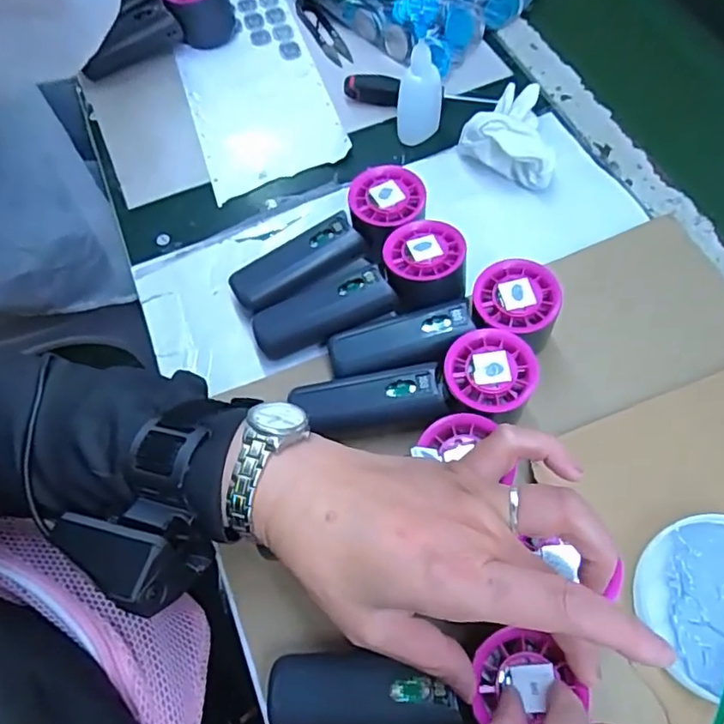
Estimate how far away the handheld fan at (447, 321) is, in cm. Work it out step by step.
Edges: (329, 341), (561, 308)
True size ≈ 15.8 cm
Size in pixels = √((561 - 329)² + (341 - 308)²) = 234 px
Focal length ≈ 570 px
Distance from the camera = focal length × true size / size in pixels = 570 × 15.8 / 234 = 38.5 cm
